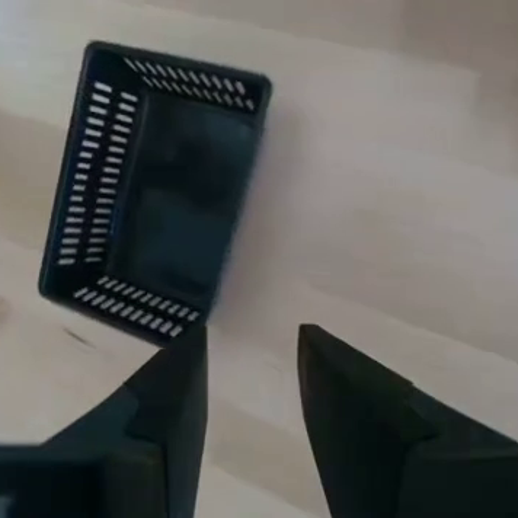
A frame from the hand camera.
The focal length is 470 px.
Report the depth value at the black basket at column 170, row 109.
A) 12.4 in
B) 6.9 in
A
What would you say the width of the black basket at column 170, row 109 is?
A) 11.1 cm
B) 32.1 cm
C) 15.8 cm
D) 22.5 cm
A
